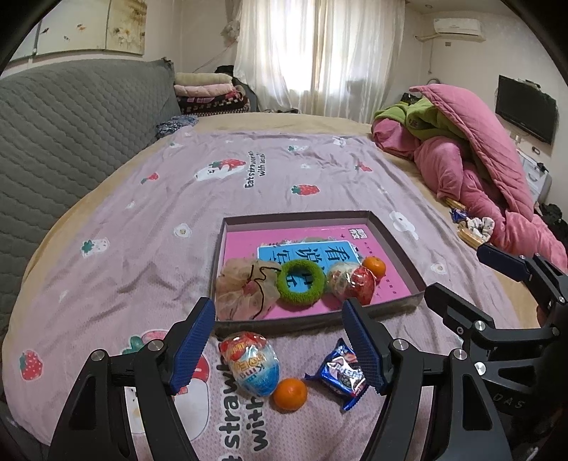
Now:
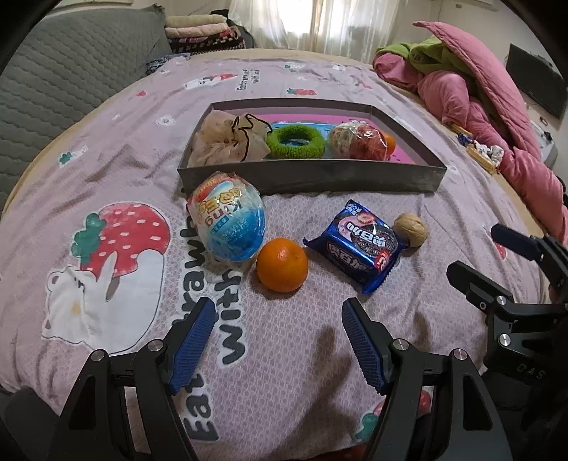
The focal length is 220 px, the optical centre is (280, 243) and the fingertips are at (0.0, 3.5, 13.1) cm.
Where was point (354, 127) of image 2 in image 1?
[349, 274]
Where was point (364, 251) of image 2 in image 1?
[345, 385]
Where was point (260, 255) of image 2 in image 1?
[275, 390]
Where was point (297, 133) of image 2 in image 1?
[301, 267]
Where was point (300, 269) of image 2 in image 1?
[302, 398]
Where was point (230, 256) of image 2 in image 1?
[257, 394]
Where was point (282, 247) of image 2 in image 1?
[291, 385]
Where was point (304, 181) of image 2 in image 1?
[307, 325]
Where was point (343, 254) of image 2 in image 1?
[331, 386]
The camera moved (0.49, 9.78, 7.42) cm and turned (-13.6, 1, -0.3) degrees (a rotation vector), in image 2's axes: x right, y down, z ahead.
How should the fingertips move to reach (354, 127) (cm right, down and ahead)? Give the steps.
In image 1: (349, 274)
Lens distortion: too large to triangulate
Depth by eye ≈ 19.8 cm
Right of the camera ≈ 7.8 cm
Down from the camera ≈ -12.1 cm
From the fingertips = (right, down, depth) - fingertips = (7.8, -12.1, 19.8) - (0.0, 3.5, 13.1) = (7.8, -15.6, 6.7) cm
Between the fingers? no
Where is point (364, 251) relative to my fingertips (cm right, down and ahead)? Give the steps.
In image 1: (345, 385)
Lens distortion: too large to triangulate
Depth by eye ≈ 14.9 cm
Right of the camera ≈ 6.0 cm
Down from the camera ≈ 0.6 cm
From the fingertips = (right, down, depth) - fingertips = (6.0, 0.6, 14.9) - (0.0, 3.5, 13.1) = (6.0, -2.9, 1.8) cm
Between the fingers? no
